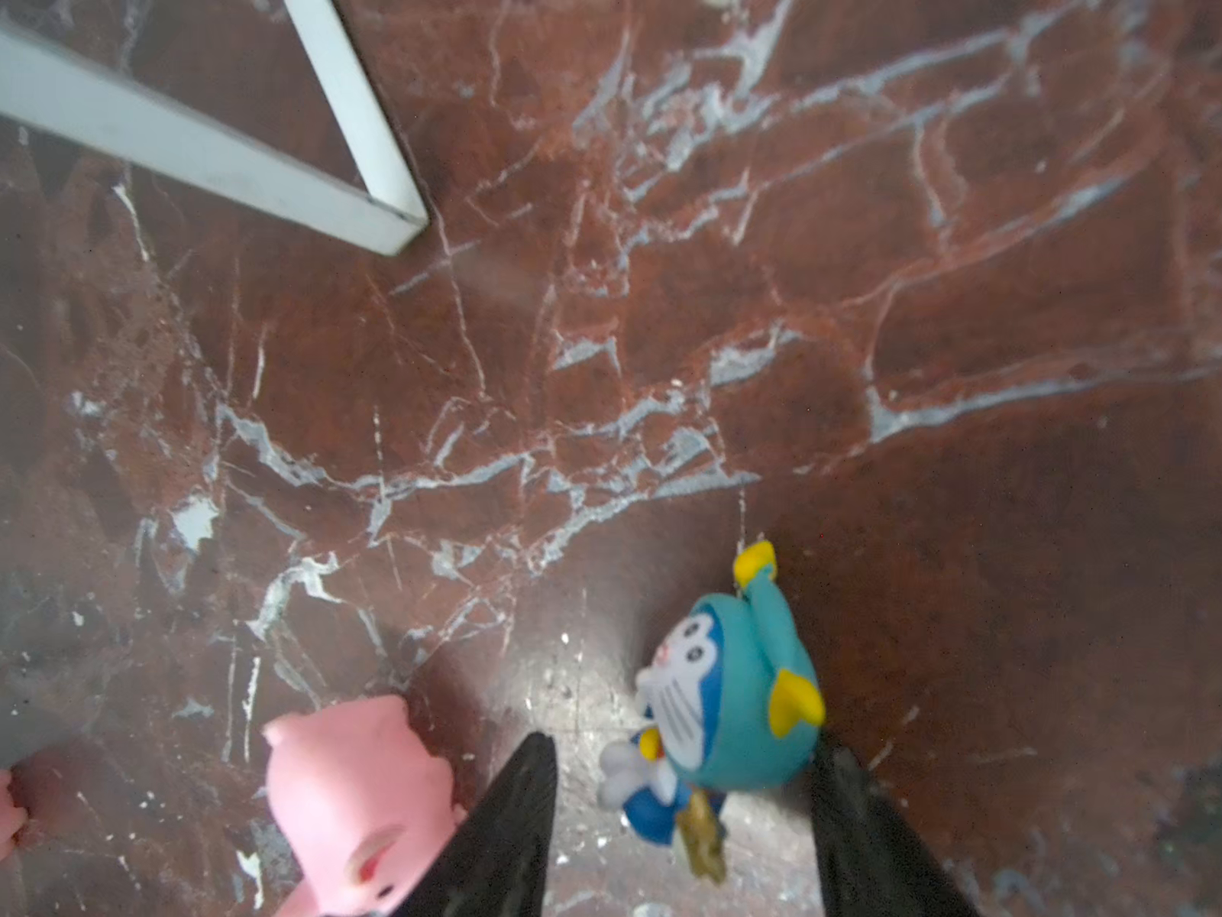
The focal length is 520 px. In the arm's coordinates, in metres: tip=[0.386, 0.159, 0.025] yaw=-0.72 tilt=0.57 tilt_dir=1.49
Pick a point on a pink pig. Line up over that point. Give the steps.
Pink pig: at (366, 816)
Spot straight below the gripper: (670, 757)
Error right in the picture ≈ -0.065 m
Error up in the picture ≈ -0.020 m
Picture right, in the arm's axes = (cos(yaw), sin(yaw)) = (cos(-0.72), sin(-0.72)) = (0.752, -0.659)
Picture up, in the arm's axes = (-sin(yaw), cos(yaw)) = (0.659, 0.752)
Move = error right × picture right + error up × picture up = -0.065 × (0.752, -0.659) + (-0.020) × (0.659, 0.752) = (-0.062, 0.028) m
Goal = tip + move = (0.386, 0.159) + (-0.062, 0.028) = (0.324, 0.187) m
Length of the move = √((-0.062)² + 0.028²) = 0.068 m
Already lined up (within 0.02 m)? 0.068 ≥ 0.02, so no
